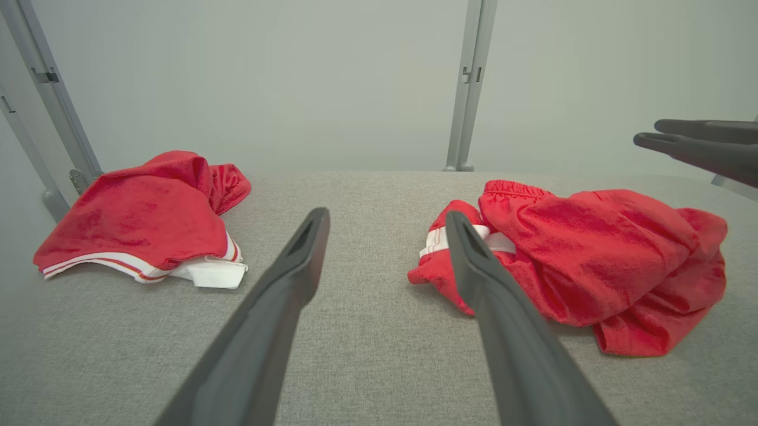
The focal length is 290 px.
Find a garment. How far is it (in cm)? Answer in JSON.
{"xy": [614, 265], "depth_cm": 19.3}
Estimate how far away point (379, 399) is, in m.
0.182
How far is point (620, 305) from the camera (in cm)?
19.7
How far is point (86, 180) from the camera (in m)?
0.716
